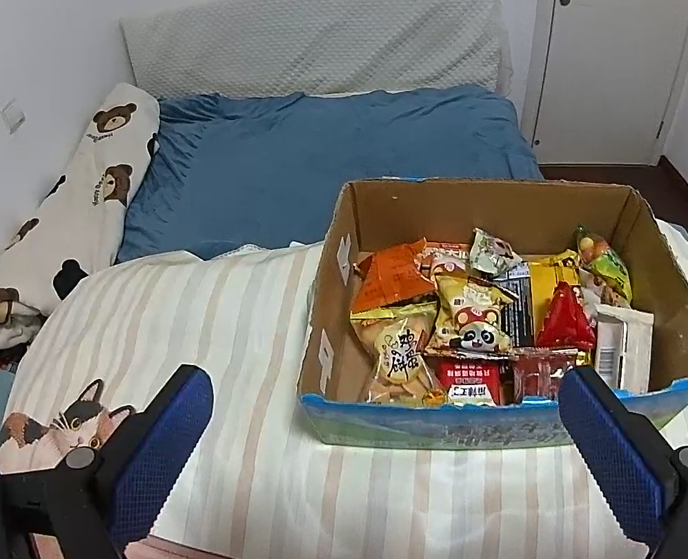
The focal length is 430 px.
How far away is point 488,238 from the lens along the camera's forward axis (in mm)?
444

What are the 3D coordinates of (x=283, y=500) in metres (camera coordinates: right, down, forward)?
(-0.057, 0.200, 0.343)

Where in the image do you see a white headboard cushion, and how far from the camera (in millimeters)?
(312, 41), 1419 millimeters

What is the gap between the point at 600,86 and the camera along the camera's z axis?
153.9cm

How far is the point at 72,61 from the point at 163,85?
471 mm

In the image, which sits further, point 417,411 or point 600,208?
point 600,208

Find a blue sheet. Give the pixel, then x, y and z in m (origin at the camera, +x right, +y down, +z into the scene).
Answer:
(312, 162), at (-0.098, -0.354, 1.253)

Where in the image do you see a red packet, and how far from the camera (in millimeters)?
(566, 324), 343 millimeters

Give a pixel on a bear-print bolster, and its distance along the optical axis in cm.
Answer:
(71, 217), 102.2 cm

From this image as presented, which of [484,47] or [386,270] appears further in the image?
[484,47]

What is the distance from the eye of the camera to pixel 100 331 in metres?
0.46

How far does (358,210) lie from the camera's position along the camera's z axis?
468mm

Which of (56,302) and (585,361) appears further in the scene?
(56,302)

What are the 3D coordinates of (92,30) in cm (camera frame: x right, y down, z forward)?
(-97.7, -89.4, 118.1)

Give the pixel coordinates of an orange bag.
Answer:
(392, 276)

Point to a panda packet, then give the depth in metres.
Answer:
(475,328), 0.362 metres

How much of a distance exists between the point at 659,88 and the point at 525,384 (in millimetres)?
2046

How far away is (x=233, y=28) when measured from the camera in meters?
1.38

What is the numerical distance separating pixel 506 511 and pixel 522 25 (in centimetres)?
172.2

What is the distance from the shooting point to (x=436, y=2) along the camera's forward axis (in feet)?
4.22

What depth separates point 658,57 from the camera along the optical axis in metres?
1.36

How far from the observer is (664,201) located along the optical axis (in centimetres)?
164.0

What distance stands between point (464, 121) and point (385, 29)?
48.5 cm
